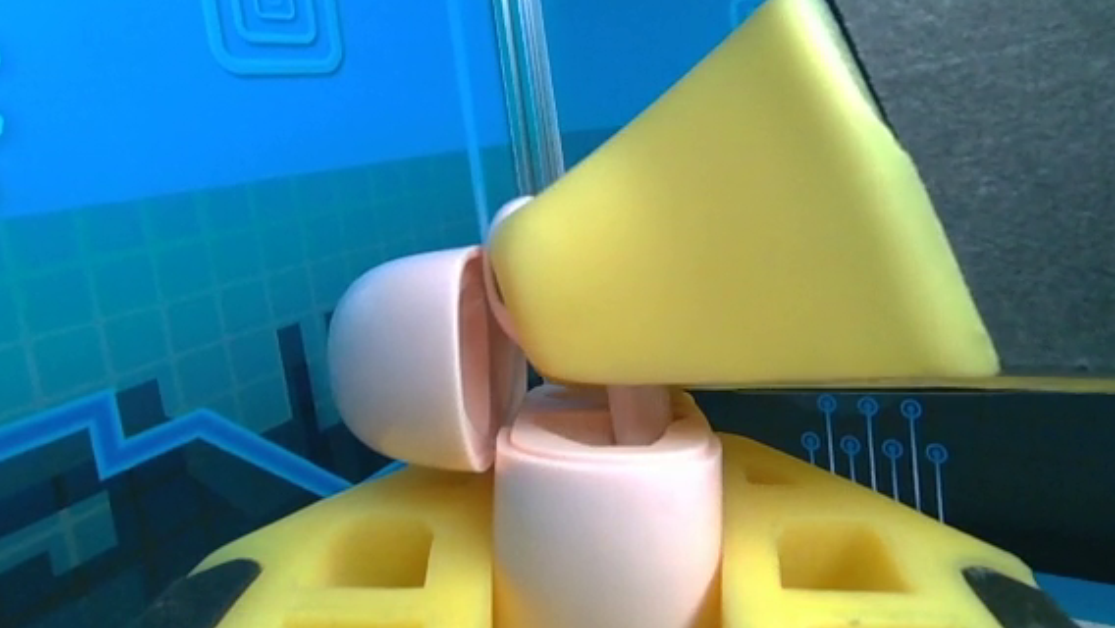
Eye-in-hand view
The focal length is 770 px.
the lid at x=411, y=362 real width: 0.017m.
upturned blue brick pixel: Not in this picture.
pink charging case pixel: x=605, y=558
